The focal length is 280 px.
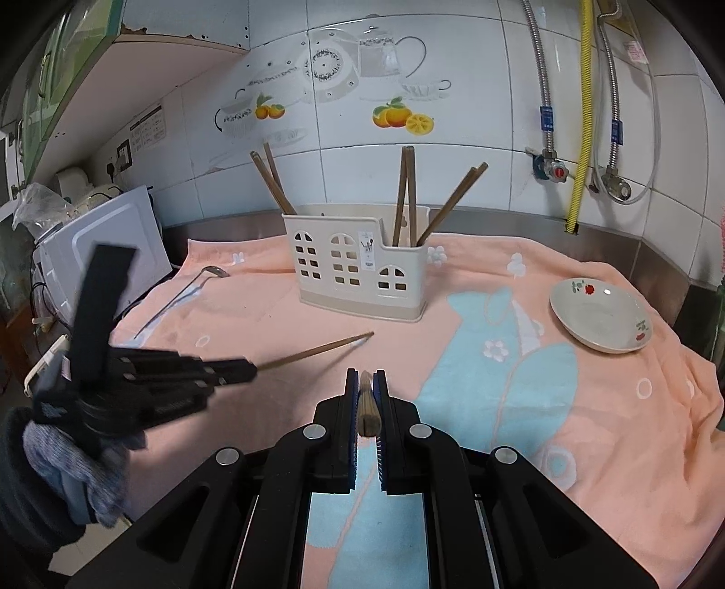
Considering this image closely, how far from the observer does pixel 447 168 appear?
403mm

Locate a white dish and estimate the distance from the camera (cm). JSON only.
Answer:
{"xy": [601, 320], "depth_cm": 30.9}

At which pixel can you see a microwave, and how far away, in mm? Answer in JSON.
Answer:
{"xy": [134, 226], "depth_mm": 458}

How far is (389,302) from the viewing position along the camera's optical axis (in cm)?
36.7

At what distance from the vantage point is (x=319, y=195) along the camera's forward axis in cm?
48.9

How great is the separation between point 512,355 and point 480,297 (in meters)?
0.130

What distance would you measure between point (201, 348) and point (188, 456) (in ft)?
0.588

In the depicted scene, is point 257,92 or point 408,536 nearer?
point 408,536

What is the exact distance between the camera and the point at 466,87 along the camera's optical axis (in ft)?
1.029

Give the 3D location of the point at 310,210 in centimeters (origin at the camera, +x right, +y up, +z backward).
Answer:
(-7.8, 14.7, -39.9)

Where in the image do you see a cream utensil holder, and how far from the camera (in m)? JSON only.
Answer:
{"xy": [363, 267], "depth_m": 0.349}

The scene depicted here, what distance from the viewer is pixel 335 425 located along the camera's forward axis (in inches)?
3.25

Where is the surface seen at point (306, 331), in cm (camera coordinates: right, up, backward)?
(-7.4, -3.2, -37.2)

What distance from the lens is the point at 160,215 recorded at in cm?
60.1

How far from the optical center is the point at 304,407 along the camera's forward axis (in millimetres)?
269

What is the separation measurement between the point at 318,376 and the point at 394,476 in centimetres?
25.2

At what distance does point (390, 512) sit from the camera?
17.4cm

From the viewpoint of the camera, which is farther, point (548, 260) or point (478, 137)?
point (548, 260)

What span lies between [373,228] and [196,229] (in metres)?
0.494

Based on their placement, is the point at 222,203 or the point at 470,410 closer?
the point at 470,410

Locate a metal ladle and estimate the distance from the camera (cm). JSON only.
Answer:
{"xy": [181, 292], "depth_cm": 46.9}
